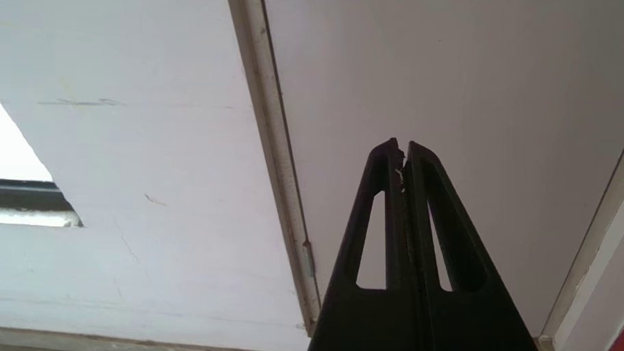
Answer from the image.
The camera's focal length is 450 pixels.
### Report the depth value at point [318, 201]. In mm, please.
~802 mm

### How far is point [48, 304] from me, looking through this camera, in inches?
~47.3 in

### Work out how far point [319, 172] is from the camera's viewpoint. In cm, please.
~75.2 cm

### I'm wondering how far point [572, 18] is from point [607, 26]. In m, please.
~0.044 m

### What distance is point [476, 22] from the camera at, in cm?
~52.9 cm

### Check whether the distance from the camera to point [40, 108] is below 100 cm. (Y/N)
Y

